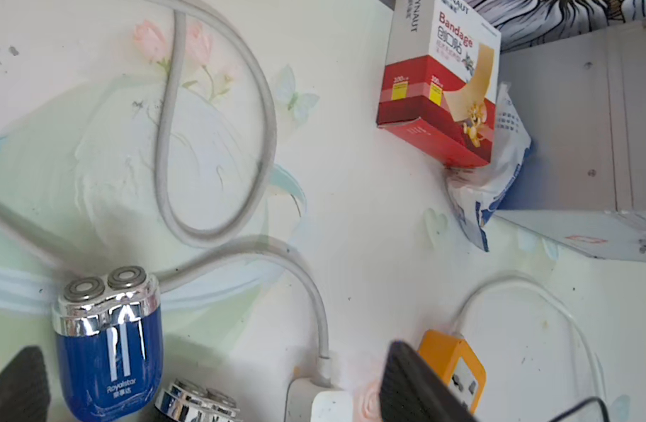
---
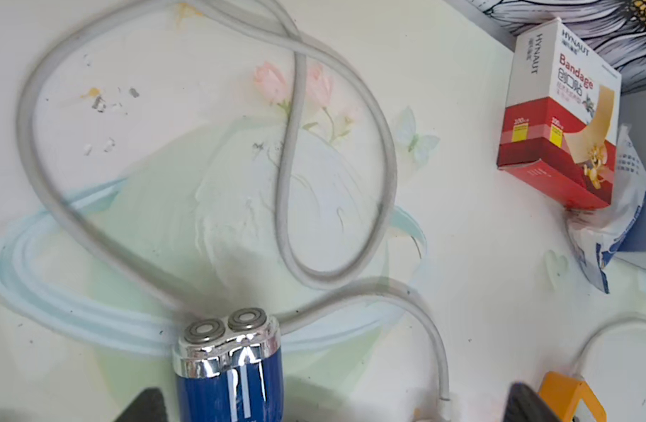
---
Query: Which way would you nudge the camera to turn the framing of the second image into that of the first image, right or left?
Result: right
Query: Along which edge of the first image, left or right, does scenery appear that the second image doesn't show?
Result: right
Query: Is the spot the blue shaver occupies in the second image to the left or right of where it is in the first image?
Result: right
